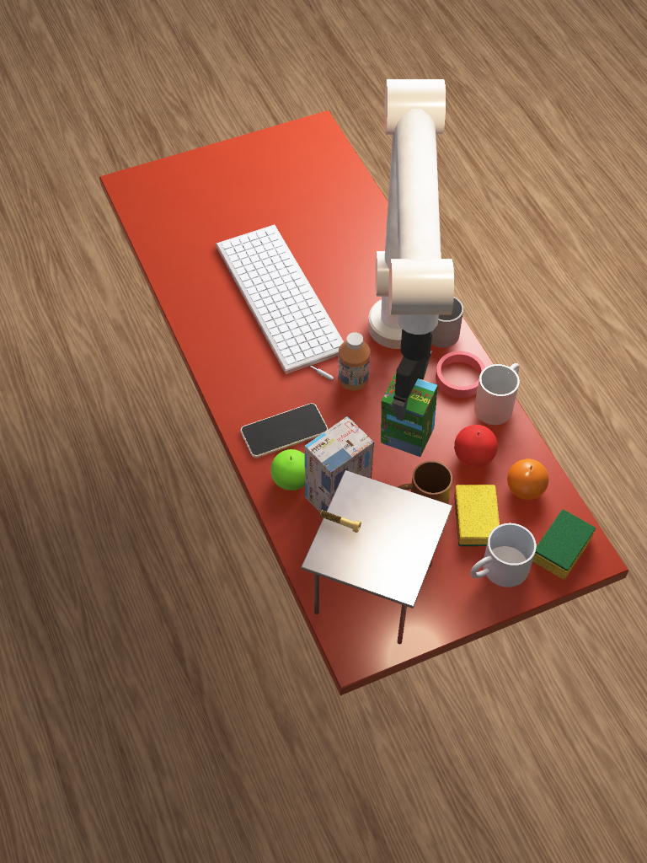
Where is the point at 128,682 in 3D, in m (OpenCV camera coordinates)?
(-0.448, 0.575, 2.778)

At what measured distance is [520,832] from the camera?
2.588 metres

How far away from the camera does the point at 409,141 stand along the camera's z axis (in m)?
1.857

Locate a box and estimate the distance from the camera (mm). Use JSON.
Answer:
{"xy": [335, 460], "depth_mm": 1980}

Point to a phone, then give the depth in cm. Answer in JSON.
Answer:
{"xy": [283, 430], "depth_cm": 220.3}

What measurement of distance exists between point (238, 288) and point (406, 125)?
0.640m

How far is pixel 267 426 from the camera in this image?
2.208 meters

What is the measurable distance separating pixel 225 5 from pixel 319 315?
2.261 metres

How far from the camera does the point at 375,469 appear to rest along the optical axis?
7.103 ft

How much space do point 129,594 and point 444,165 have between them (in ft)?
5.587

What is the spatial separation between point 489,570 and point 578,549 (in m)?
0.155

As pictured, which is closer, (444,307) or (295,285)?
(444,307)

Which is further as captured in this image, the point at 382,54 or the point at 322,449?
the point at 382,54

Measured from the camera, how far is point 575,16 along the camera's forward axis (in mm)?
4174

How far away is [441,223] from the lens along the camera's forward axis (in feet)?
11.841

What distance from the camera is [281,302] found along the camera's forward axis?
236.5cm

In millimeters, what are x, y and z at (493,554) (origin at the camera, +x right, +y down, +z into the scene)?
(278, 201, 1981)

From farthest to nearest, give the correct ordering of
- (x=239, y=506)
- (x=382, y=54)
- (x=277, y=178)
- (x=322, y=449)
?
(x=382, y=54) → (x=239, y=506) → (x=277, y=178) → (x=322, y=449)

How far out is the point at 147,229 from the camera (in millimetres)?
2498
